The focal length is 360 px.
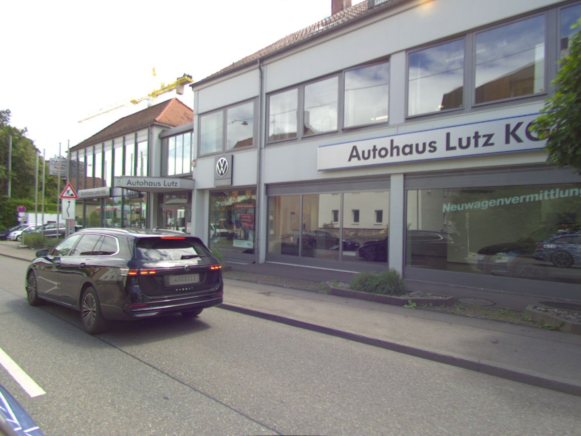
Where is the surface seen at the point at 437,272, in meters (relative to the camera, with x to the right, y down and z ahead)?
(3.77, 1.35, 9.30)

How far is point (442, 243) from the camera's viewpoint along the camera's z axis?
57.0ft

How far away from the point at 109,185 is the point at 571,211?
22.4 meters

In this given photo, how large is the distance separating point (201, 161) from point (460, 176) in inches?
421

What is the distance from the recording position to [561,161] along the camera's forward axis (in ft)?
25.1

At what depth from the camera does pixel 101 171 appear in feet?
74.3

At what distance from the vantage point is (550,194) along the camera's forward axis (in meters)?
12.6

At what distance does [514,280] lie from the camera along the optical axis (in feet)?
26.8

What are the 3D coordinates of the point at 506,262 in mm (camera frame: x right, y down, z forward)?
(5022, 1010, 8427)

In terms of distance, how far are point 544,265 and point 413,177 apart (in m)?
3.54

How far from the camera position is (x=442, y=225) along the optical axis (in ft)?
57.1

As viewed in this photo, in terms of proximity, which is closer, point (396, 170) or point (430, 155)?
point (430, 155)

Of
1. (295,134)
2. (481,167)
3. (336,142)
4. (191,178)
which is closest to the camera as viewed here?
(481,167)

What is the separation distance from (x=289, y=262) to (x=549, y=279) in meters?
6.68

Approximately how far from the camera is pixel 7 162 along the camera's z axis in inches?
1801

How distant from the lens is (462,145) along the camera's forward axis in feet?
28.1

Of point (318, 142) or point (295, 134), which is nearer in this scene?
point (318, 142)

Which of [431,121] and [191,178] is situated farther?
[191,178]

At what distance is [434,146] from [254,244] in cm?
709

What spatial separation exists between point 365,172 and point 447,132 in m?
2.61

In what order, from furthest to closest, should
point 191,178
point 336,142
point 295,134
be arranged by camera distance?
1. point 191,178
2. point 295,134
3. point 336,142

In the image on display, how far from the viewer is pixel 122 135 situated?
68.1ft

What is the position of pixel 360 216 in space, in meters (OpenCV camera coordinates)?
(3.60, -0.07, 18.55)
